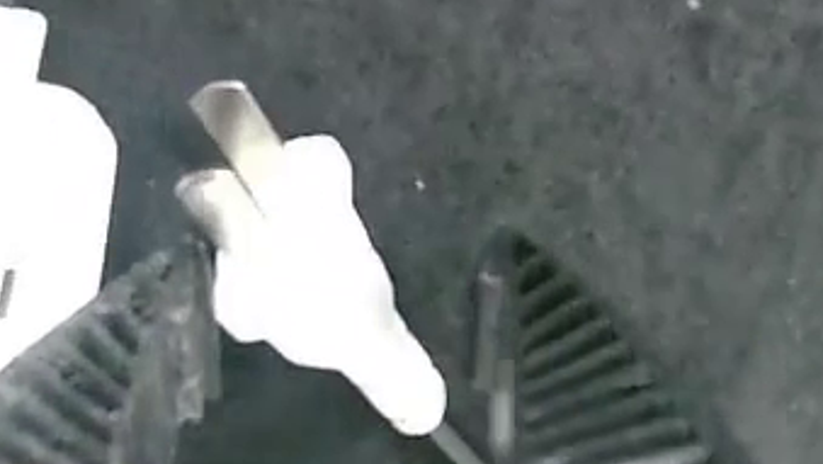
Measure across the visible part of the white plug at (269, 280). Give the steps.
True span ≈ 2.0 cm
Endpoints: (214, 304), (368, 238)
Span in the image = √((368 - 214)² + (304 - 238)²) = 168 px
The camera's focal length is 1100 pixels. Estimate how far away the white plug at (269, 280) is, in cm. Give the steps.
Depth = focal length · true span / span in the image = 1100 · 2.0 / 168 = 13.1 cm
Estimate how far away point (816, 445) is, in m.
0.172
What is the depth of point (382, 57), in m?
0.127
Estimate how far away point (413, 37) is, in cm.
12.8
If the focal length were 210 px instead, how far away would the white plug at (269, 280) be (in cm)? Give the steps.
Depth = focal length · true span / span in the image = 210 · 2.0 / 168 = 2.5 cm
